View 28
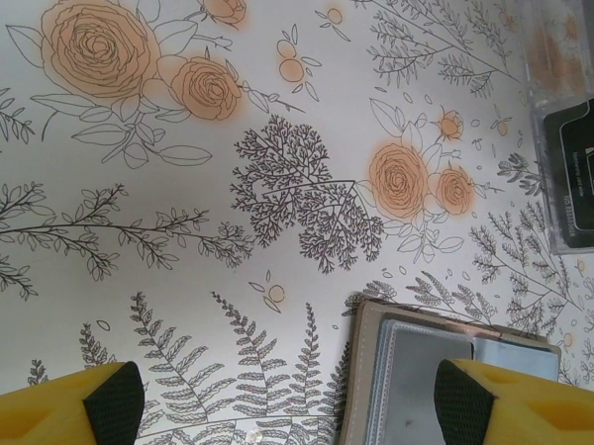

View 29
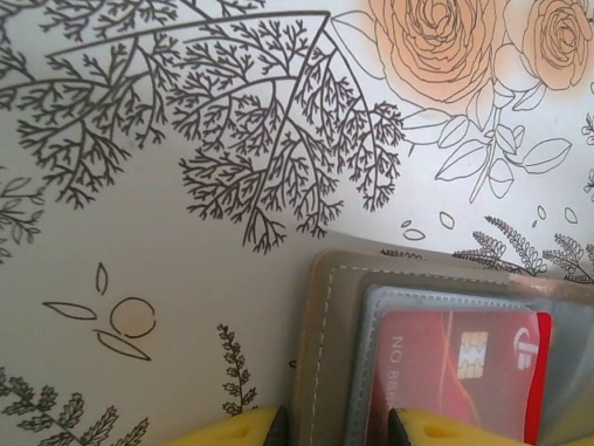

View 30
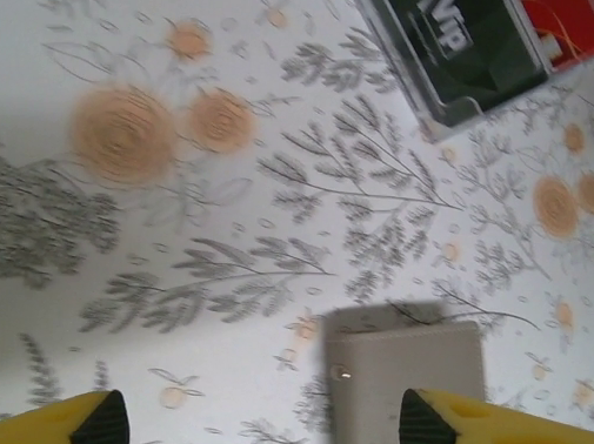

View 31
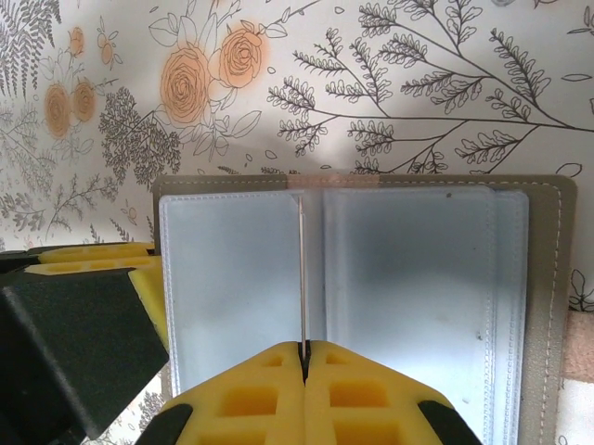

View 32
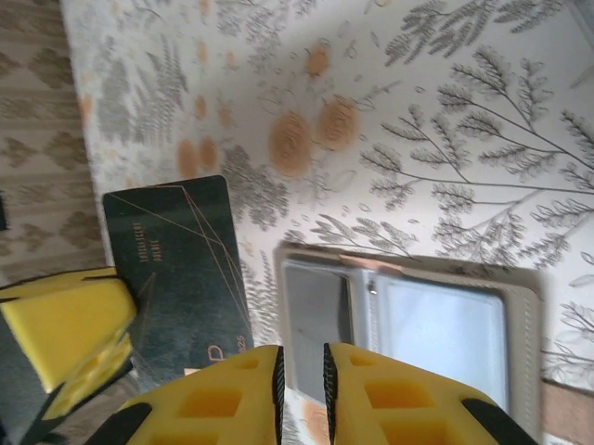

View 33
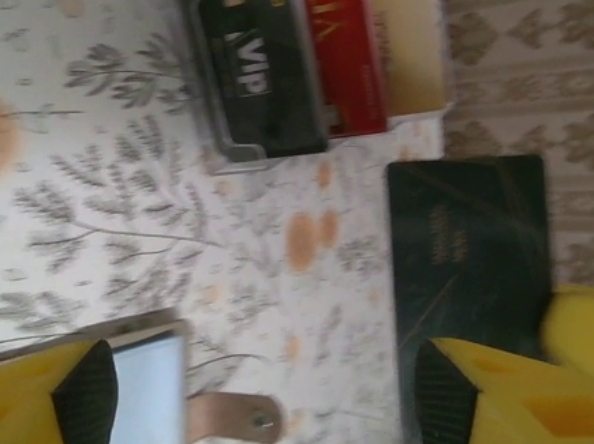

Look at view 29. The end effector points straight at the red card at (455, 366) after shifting 2.7 centimetres to the right and 0.5 centimetres up.
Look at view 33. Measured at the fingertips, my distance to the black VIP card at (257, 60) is 17.3 centimetres.
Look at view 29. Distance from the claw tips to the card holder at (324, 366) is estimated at 1.5 centimetres.
